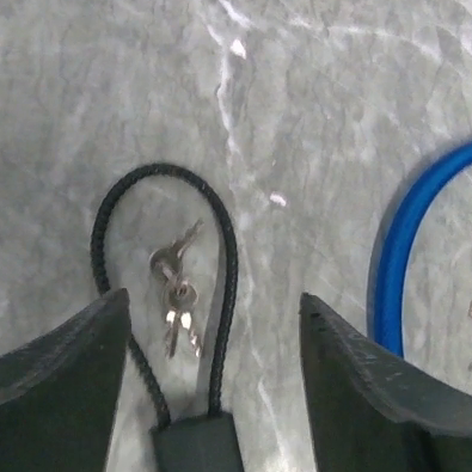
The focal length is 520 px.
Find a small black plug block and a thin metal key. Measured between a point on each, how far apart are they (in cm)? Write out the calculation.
Small black plug block: pixel (200, 464), depth ≈ 19.6 cm
Thin metal key: pixel (167, 256), depth ≈ 22.3 cm
Gap across the image ≈ 8.0 cm
Depth gap = 22.3 − 19.6 = 2.7 cm
Total distance = √(gap across the image² + depth gap²) = √(8.0² + 2.7²) = 8.4 cm
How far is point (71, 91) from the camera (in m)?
0.22
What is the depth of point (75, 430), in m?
0.10
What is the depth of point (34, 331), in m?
0.21
